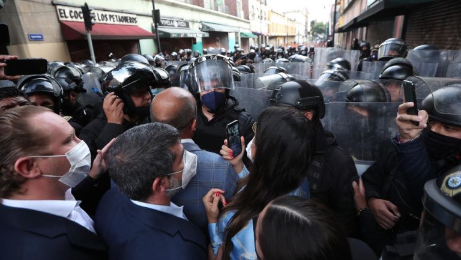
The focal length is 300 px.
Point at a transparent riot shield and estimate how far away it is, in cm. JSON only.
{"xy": [362, 127], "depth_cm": 149.1}
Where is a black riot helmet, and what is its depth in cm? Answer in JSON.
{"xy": [299, 96], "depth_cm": 134.8}
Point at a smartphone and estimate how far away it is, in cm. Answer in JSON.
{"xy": [410, 98], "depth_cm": 102.7}
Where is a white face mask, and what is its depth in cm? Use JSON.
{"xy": [75, 164], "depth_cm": 101.2}
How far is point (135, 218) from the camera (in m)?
0.91
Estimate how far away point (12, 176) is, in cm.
86.6
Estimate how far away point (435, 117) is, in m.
1.12
